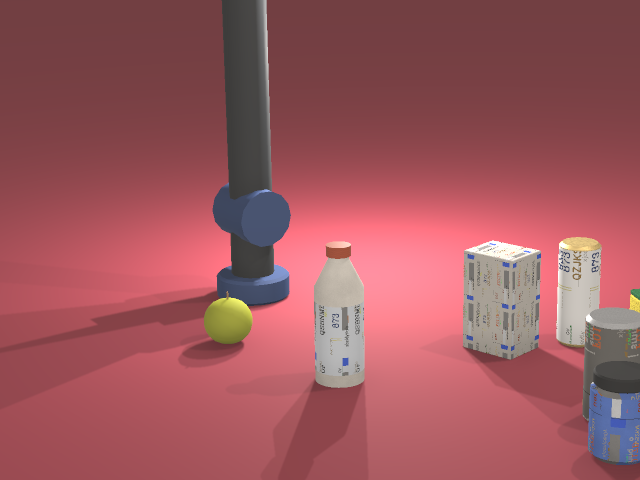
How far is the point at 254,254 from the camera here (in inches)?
81.72

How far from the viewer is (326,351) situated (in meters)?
1.761

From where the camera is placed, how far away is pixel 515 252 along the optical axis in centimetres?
185.2

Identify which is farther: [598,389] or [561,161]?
[561,161]

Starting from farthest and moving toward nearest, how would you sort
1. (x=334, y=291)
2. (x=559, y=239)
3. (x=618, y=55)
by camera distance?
(x=618, y=55) → (x=559, y=239) → (x=334, y=291)

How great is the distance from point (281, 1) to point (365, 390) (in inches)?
160.78

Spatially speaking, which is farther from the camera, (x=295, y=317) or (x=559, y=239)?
(x=559, y=239)

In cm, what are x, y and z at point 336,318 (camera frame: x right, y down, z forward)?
(1.9, 9.3, 174.5)

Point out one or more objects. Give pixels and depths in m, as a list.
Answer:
- bottle (339, 320): 1.746 m
- can (577, 288): 1.868 m

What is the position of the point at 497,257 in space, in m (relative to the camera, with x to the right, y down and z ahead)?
(0.220, 0.022, 1.832)

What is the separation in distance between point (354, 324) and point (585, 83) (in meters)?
2.206

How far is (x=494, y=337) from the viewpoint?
186.1 cm

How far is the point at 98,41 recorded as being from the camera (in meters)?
4.689

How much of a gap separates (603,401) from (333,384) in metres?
0.366

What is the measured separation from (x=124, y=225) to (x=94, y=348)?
24.25 inches

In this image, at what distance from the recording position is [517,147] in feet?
10.054

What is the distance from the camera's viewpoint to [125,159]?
3008 mm

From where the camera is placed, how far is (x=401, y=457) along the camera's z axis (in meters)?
1.571
